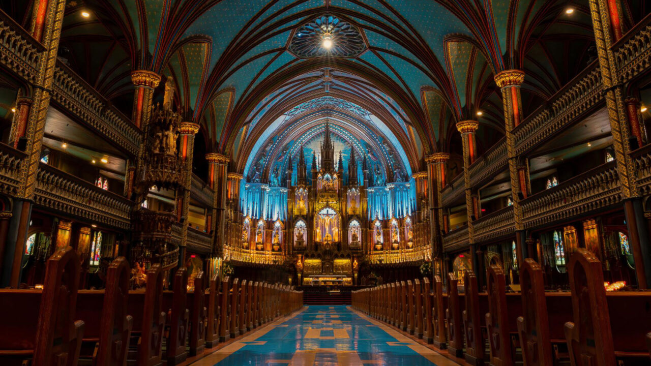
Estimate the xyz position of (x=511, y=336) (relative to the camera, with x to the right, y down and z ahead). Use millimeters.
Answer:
(2698, 2220, 6160)

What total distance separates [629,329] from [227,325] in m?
8.07

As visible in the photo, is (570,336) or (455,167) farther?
(455,167)

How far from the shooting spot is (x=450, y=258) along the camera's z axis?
2598cm

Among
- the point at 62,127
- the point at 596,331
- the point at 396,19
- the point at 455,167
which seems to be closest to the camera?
the point at 596,331

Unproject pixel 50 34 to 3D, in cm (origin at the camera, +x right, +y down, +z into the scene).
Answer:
(-673, -362, 1040)

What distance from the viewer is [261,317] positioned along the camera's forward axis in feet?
42.9

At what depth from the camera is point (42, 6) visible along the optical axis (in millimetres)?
10328

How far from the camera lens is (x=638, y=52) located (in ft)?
31.5

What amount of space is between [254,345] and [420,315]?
3.97 meters

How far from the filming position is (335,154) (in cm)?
3997

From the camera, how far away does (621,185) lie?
32.7 feet

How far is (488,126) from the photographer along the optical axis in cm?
3023

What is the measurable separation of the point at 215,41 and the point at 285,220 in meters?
18.5

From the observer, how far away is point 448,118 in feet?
89.2

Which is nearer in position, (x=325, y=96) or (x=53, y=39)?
(x=53, y=39)

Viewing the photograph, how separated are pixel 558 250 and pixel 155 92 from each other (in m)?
22.3

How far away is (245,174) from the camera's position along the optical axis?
35469 millimetres

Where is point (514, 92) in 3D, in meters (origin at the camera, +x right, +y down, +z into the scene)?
(7.37, -3.53, 16.56)

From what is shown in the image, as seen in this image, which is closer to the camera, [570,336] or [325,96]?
[570,336]

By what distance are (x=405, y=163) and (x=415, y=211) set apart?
4.75 m

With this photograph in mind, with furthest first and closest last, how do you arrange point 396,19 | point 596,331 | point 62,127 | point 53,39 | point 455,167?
1. point 455,167
2. point 396,19
3. point 62,127
4. point 53,39
5. point 596,331

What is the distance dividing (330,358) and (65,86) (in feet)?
33.7
